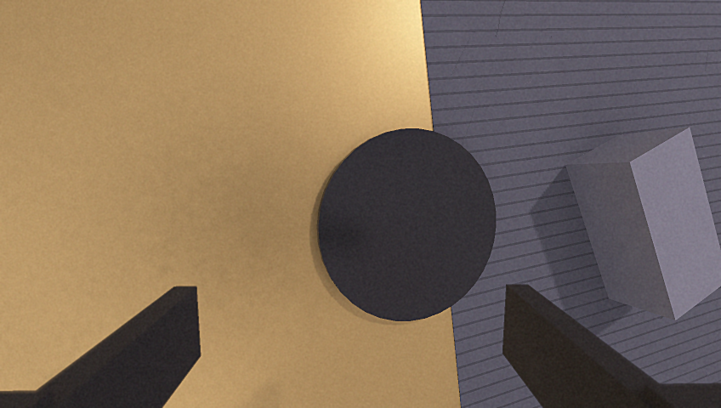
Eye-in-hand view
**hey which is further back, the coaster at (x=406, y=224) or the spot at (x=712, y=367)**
spot at (x=712, y=367)

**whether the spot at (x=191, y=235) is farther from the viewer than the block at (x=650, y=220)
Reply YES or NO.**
NO

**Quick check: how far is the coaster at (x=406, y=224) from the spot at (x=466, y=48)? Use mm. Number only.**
101

